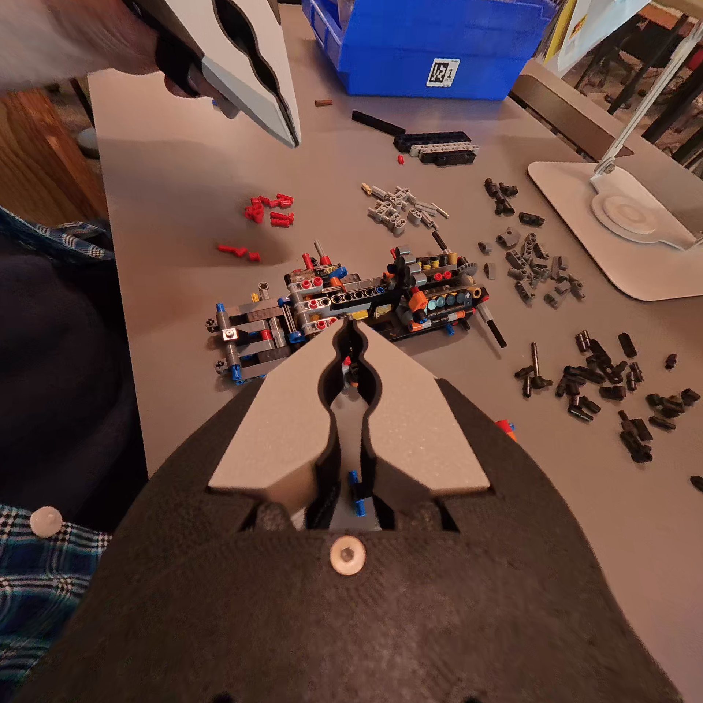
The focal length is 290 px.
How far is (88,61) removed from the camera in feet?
0.715

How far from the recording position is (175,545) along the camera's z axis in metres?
0.054

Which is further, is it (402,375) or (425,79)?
(425,79)

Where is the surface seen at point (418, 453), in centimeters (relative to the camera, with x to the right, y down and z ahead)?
(1.6, 2.5, 7.1)

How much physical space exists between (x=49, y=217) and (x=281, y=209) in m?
0.611

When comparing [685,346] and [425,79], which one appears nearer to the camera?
[685,346]

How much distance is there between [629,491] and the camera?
0.198m

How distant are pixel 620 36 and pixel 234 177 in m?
1.983

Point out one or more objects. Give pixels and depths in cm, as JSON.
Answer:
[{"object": "blue bin", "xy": [418, 49], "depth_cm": 37.6}]

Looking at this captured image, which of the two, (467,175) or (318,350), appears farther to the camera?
(467,175)

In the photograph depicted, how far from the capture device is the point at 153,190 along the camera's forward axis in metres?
0.265

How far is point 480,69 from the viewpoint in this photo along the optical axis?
0.418 metres

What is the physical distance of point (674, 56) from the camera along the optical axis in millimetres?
261

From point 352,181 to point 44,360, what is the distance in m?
0.295

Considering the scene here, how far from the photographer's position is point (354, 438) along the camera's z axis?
0.618ft

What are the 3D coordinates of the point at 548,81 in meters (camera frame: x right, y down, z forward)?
(0.365, -0.501, 0.546)

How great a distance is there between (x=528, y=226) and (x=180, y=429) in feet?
1.241

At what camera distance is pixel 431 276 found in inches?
8.62
